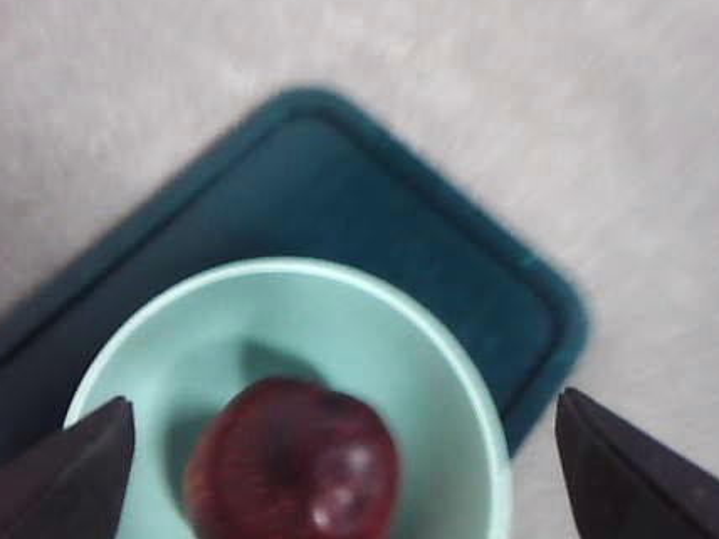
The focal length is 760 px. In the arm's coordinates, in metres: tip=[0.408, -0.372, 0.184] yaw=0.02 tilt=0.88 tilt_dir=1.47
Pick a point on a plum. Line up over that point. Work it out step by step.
Plum: pixel (289, 487)
Going straight down, the gripper lands at: (303, 511)
Offset right in the image ≈ -0.004 m
Offset up in the image ≈ 0.006 m
Image right, in the arm's axes = (cos(yaw), sin(yaw)) = (cos(0.02), sin(0.02)) = (1.000, 0.020)
Image up, in the arm's axes = (-sin(yaw), cos(yaw)) = (-0.020, 1.000)
Move = offset right · image right + offset up · image up = -0.004 · (1.000, 0.020) + 0.006 · (-0.020, 1.000) = (-0.004, 0.006) m
New position = tip + move = (0.408, -0.372) + (-0.004, 0.006) = (0.404, -0.366) m
Distance to move = √((-0.004)² + 0.006²) = 0.007 m
Lined up before the move (within 0.02 m)? 0.007 < 0.02, so yes
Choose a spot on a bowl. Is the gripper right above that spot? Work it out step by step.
Bowl: pixel (454, 501)
Going straight down, the gripper lands at: (303, 511)
Offset right in the image ≈ 0.047 m
Offset up in the image ≈ 0.007 m
Image right, in the arm's axes = (cos(yaw), sin(yaw)) = (cos(0.02), sin(0.02)) = (1.000, 0.020)
Image up, in the arm's axes = (-sin(yaw), cos(yaw)) = (-0.020, 1.000)
Move = offset right · image right + offset up · image up = 0.047 · (1.000, 0.020) + 0.007 · (-0.020, 1.000) = (0.047, 0.008) m
New position = tip + move = (0.408, -0.372) + (0.047, 0.008) = (0.455, -0.364) m
Distance to move = √(0.047² + 0.008²) = 0.048 m
Lined up (within 0.02 m)? 0.048 ≥ 0.02, so no
